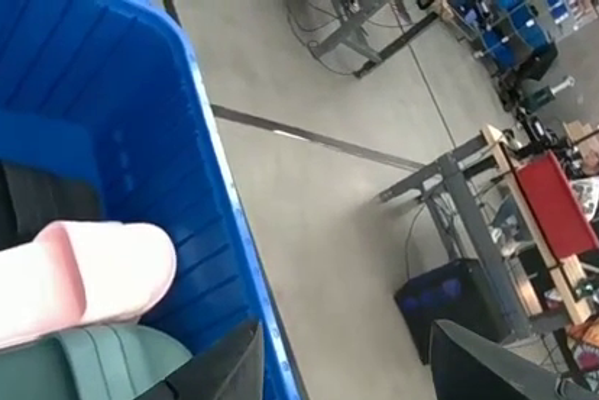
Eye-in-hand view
Give me the range from the camera to the green slide near (x=26, y=392).
(A) 13.8 inches (B) 5.4 inches (C) 8.6 inches
-> A
If the gripper were to line up with the pink slide near (x=26, y=296), would it shift left or right?
(A) left (B) right
-> A
The green slide near (x=26, y=392), relative to the gripper: left side or right side?
(A) right (B) left
-> B
Would moving the gripper 4 inches in its pointing direction leave it still before the pink slide near (x=26, y=296)?
(A) No (B) Yes
-> B
